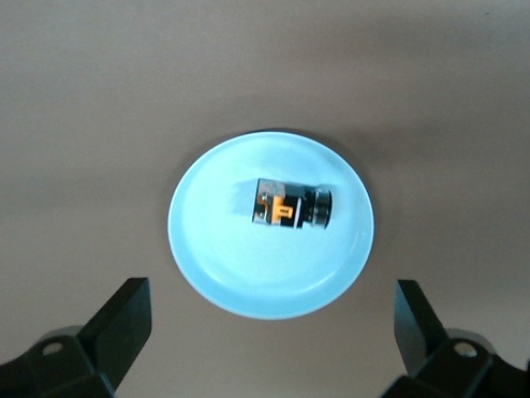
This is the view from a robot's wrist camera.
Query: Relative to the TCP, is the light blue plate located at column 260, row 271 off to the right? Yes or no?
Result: No
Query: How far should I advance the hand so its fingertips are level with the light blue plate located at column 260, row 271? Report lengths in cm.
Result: About 23.1 cm
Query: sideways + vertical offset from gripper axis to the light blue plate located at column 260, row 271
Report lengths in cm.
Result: 2.7 cm left, 8.1 cm down
